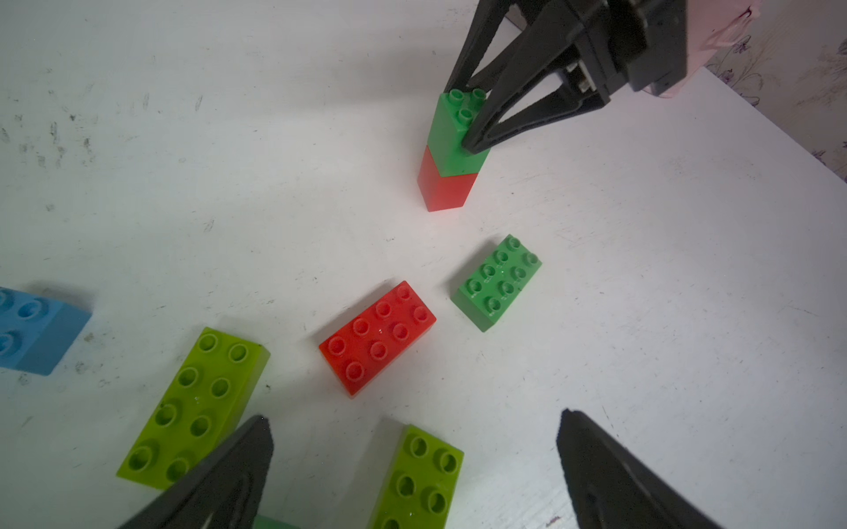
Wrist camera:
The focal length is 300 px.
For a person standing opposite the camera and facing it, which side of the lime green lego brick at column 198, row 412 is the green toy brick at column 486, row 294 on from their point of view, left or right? left
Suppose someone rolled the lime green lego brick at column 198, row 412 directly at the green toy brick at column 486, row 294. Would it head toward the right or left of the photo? right
